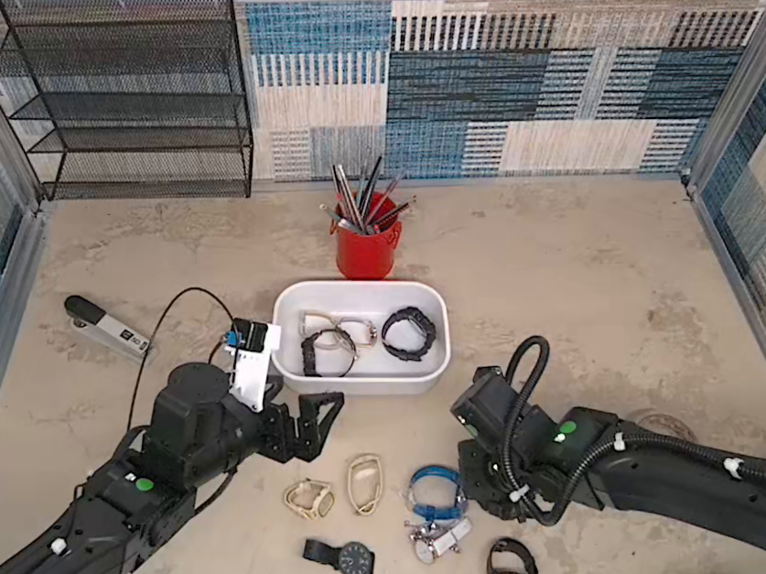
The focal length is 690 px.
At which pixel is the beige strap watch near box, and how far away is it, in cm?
(370, 332), 101.0 cm
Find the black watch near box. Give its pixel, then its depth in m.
(412, 313), 1.004 m
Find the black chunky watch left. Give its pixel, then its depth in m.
(308, 351), 0.962 m
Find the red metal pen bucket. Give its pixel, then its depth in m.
(369, 252), 1.096 m
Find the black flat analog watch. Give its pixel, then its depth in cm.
(353, 559), 82.9 cm
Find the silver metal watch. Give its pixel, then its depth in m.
(430, 542), 0.819 m
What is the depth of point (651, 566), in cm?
82.9
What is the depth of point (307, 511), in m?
0.850
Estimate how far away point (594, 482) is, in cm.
60.3
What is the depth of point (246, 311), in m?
1.062
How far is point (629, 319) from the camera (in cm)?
105.5
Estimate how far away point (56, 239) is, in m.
1.186
